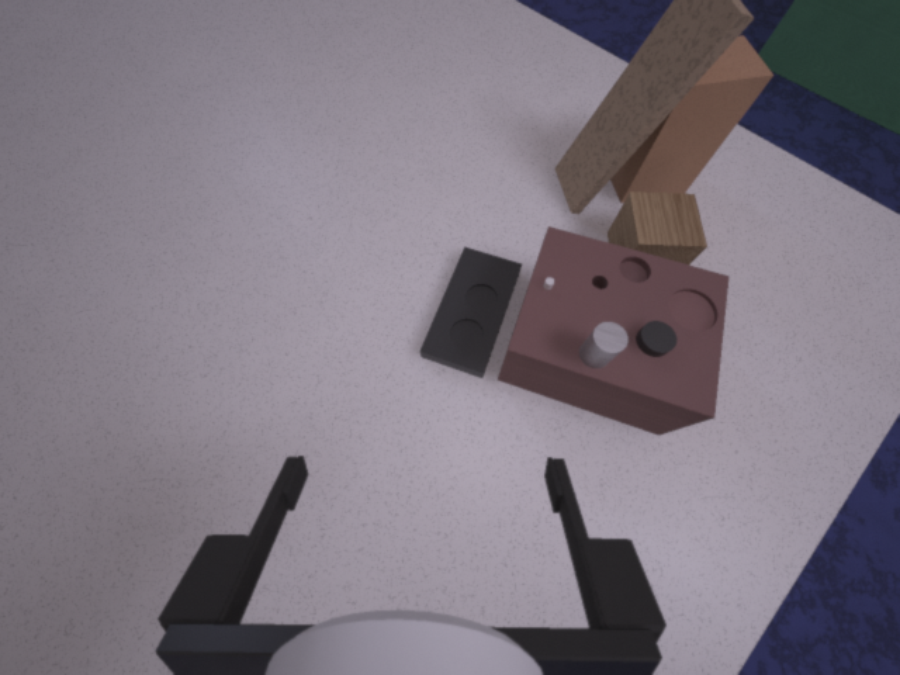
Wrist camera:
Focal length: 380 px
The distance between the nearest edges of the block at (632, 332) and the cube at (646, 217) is 2.2 cm.
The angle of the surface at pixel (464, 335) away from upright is 90°.
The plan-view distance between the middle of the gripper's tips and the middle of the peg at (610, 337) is 13.4 cm.
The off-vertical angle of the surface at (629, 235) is 1°.
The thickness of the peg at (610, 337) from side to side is 2.1 cm.
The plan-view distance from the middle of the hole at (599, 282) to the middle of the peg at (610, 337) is 5.9 cm.
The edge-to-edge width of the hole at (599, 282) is 1.2 cm.
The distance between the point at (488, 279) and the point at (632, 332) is 13.7 cm.
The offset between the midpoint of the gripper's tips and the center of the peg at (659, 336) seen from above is 17.5 cm.
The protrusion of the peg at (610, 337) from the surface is 3.0 cm.
